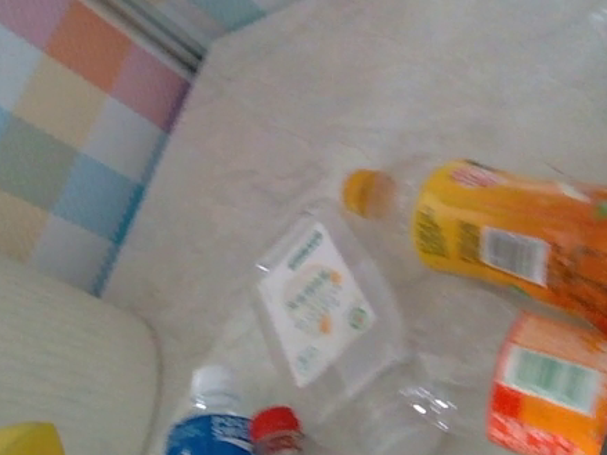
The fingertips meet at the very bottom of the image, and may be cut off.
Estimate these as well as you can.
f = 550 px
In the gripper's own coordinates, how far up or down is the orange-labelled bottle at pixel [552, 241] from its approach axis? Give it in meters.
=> down: 0.026
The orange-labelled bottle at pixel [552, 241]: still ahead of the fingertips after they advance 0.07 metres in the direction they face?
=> yep
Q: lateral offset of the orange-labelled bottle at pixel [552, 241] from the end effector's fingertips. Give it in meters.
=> right: 0.092
